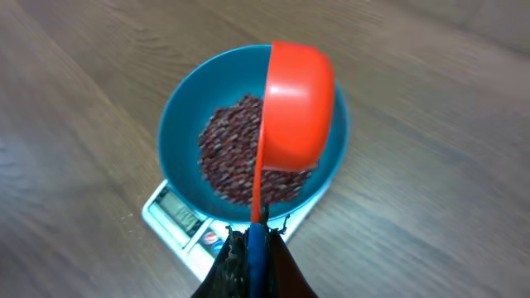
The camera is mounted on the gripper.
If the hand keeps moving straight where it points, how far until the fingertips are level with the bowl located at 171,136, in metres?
0.166 metres.
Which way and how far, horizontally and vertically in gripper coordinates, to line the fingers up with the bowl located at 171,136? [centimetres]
8.8 centimetres left; 2.6 centimetres down.
